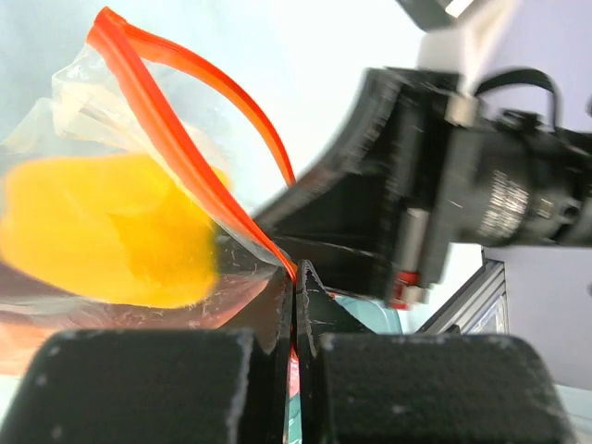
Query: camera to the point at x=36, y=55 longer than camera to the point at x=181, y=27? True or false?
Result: false
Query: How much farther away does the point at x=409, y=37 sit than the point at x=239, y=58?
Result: 15.9cm
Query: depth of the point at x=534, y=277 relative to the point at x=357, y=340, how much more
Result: 70.8cm
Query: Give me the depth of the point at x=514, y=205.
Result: 14.6cm
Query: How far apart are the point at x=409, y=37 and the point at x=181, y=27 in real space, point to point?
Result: 33.8cm
